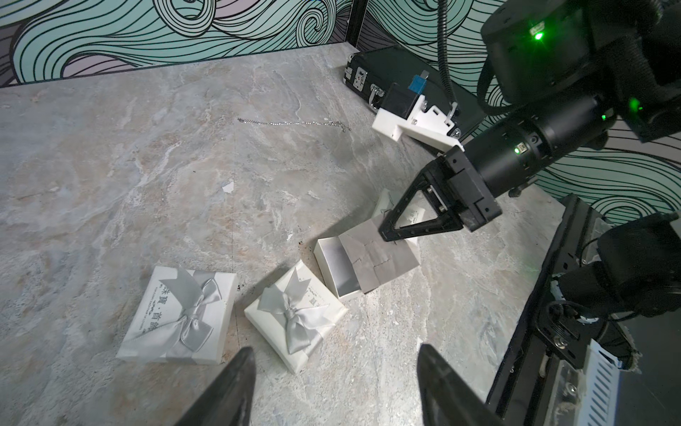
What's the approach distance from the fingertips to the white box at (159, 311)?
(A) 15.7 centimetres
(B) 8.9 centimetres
B
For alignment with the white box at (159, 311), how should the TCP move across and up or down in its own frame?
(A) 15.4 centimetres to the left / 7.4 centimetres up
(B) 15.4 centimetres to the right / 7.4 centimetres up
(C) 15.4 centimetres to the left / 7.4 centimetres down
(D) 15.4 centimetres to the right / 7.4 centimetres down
C
